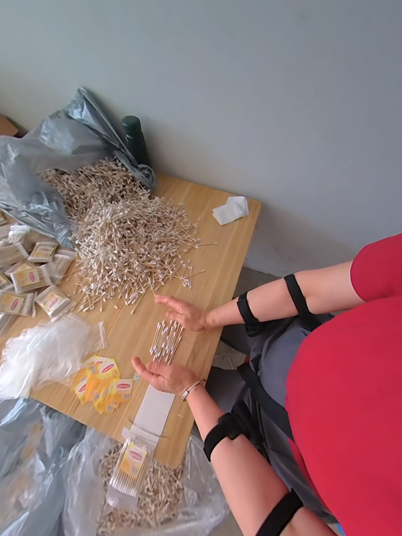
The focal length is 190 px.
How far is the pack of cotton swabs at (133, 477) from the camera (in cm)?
34.7
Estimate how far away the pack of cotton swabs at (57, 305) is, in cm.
47.2
